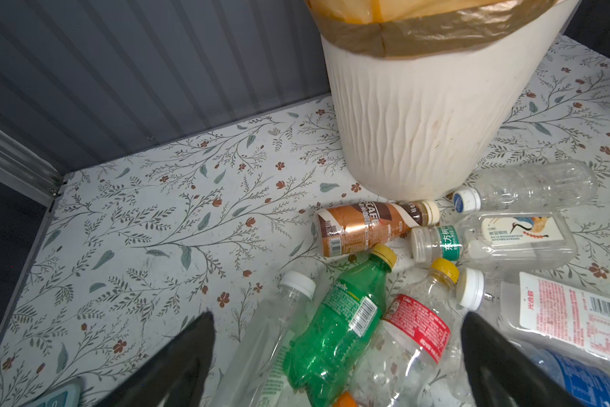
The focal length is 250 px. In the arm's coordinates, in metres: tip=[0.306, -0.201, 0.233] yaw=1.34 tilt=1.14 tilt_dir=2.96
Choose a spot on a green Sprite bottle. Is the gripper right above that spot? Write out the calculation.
Green Sprite bottle: at (338, 334)
Where the gripper would land: (354, 370)
Offset right in the image ≈ -0.013 m
Offset up in the image ≈ 0.025 m
Image right, in the arm's axes = (cos(yaw), sin(yaw)) = (cos(1.34), sin(1.34)) = (0.229, 0.973)
Image up, in the arm's axes = (-sin(yaw), cos(yaw)) = (-0.973, 0.229)
Move = offset right · image right + offset up · image up = -0.013 · (0.229, 0.973) + 0.025 · (-0.973, 0.229) = (-0.027, -0.007) m
New position = tip + move = (0.306, -0.201) + (-0.027, -0.007) = (0.279, -0.208) m
Length of the move = √((-0.027)² + (-0.007)²) = 0.028 m
Lined up (within 0.02 m)? 0.028 ≥ 0.02, so no
